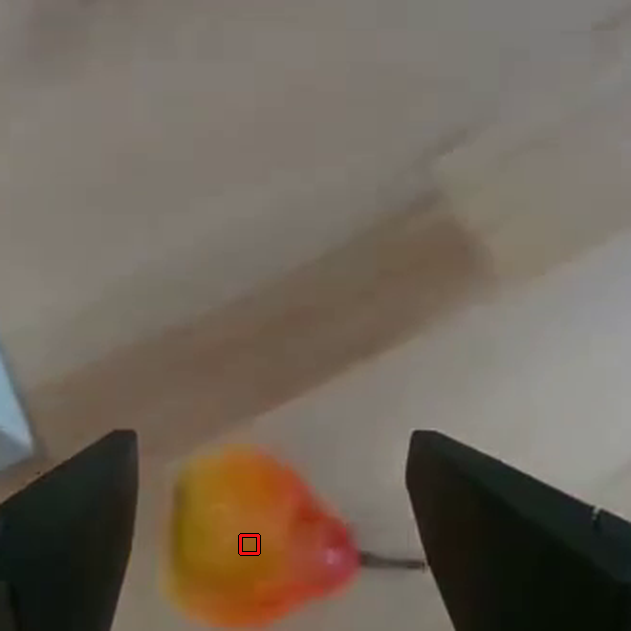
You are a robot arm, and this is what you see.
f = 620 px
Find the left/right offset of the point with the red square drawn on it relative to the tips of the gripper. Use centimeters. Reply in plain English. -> The left-right offset of the point with the red square drawn on it with respect to the end effector is 0.6 cm left.
